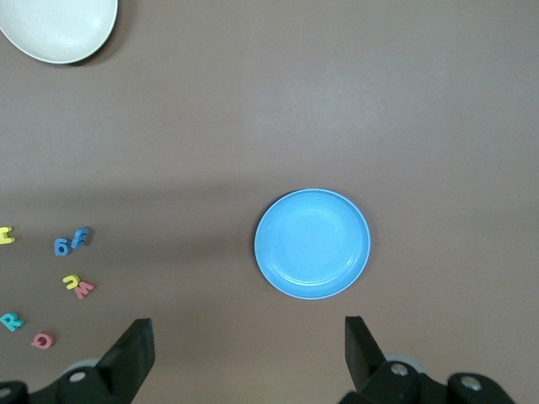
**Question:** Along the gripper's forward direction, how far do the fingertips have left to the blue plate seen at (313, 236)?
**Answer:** About 40.7 cm

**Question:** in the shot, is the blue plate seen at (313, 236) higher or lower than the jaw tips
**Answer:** Higher

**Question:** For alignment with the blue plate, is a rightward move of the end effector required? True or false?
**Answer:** True

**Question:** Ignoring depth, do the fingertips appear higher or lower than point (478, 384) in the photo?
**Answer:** Higher

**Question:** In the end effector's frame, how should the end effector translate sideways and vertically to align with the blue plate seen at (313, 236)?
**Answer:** Right by 8.9 cm and down by 4.5 cm

